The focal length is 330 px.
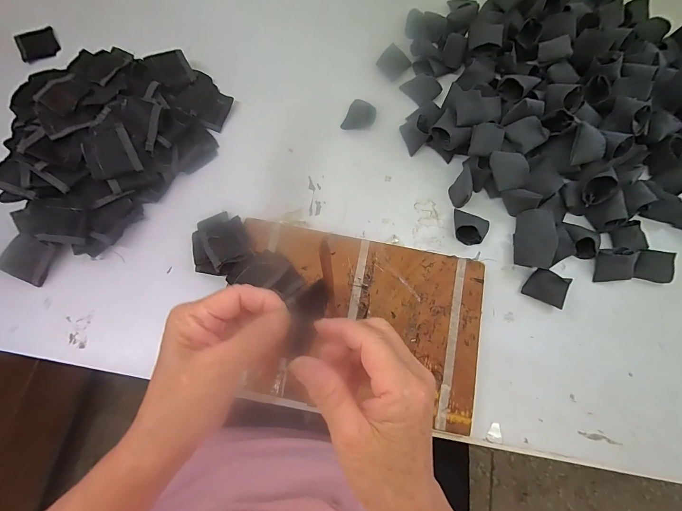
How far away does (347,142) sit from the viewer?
42.2 centimetres

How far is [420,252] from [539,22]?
33.7 cm

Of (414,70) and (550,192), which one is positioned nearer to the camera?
(550,192)

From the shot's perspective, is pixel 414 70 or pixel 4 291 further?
pixel 414 70

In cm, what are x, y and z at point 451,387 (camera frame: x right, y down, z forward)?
(11.1, 13.2, 33.2)

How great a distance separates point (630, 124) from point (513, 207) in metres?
0.146

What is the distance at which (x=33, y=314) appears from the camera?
35.5 cm

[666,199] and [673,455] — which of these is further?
[666,199]

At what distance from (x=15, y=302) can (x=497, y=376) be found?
52.3cm

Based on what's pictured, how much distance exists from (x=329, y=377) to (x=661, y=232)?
45.1cm

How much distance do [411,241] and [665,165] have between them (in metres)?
0.314

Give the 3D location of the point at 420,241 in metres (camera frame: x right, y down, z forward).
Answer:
(0.092, -0.017, 0.385)

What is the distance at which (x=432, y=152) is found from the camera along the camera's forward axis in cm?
41.5

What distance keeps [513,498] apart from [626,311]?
904 mm

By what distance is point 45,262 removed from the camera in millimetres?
359

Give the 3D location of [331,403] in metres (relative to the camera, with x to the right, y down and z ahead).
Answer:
(-0.005, 0.082, 0.184)

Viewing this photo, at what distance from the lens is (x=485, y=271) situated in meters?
0.372

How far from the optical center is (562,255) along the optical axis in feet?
1.225

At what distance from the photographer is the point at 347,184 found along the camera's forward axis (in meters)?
0.404

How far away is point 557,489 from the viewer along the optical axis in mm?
972

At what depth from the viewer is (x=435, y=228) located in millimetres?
390
